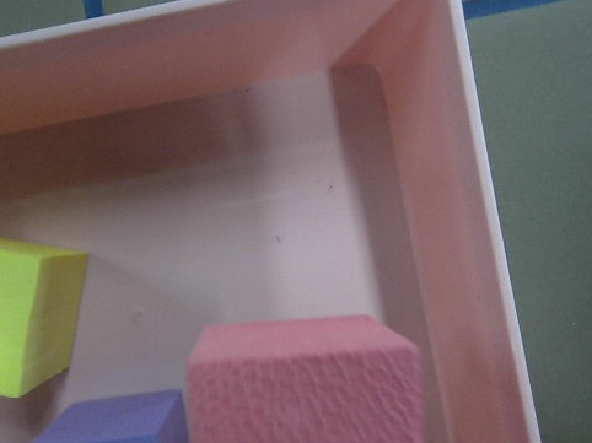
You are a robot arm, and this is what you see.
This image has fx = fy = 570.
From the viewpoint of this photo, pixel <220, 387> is 0.155 metres away.
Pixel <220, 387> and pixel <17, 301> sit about 0.135 metres from each other.
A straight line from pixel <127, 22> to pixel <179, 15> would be 0.020 metres long.
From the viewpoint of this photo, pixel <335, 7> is 0.231 metres away.
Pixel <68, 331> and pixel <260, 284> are 0.105 metres apart.
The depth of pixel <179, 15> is 0.208 metres.
